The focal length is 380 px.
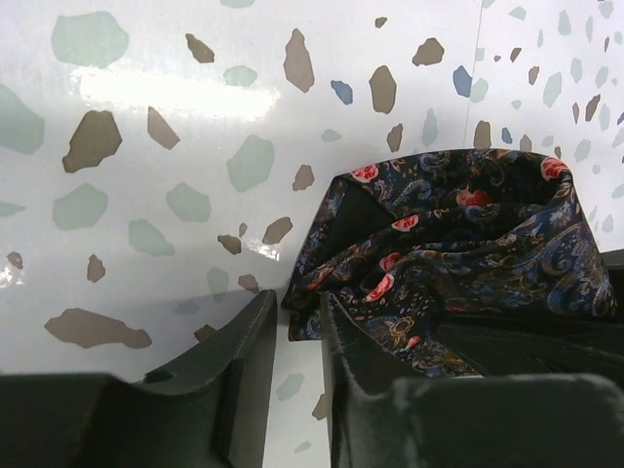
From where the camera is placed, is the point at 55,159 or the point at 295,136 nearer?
the point at 55,159

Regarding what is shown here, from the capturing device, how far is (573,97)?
9.20 inches

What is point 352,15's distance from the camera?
144 mm

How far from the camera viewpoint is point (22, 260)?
0.11 meters

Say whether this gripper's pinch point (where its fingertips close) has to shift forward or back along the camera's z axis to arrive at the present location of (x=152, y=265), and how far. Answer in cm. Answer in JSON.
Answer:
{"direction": "back", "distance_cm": 2.2}

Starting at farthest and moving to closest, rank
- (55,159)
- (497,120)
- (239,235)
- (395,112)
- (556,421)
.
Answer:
(497,120) > (395,112) > (239,235) > (55,159) > (556,421)

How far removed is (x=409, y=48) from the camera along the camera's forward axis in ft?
0.53

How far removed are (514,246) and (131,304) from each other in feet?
0.40

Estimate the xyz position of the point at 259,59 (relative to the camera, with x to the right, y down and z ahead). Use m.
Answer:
(-0.020, -0.061, 0.130)

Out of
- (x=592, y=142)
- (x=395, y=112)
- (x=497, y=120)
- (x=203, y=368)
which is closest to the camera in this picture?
(x=203, y=368)

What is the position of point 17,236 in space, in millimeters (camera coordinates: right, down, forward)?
(-85, 0, 106)

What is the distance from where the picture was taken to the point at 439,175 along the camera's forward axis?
14.5cm

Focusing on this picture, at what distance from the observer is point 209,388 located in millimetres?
62

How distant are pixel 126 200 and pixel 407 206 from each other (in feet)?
0.33

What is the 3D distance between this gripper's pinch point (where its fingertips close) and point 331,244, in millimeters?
26

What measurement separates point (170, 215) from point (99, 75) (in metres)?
0.04

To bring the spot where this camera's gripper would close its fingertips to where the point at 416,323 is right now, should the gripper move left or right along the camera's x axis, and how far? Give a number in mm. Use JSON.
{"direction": "right", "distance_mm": 45}

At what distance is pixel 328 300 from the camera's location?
0.13m

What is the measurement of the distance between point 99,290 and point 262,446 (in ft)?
0.24

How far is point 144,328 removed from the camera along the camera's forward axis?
130mm

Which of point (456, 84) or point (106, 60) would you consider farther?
point (456, 84)

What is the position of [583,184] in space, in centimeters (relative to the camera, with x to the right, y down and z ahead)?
(18.5, -3.7, 26.2)

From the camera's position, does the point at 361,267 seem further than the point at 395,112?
No

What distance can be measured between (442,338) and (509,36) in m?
0.16

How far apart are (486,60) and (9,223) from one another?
0.21m

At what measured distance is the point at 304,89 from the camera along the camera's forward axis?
14.1 centimetres

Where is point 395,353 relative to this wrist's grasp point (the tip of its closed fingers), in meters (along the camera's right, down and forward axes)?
(0.039, 0.021, 0.001)
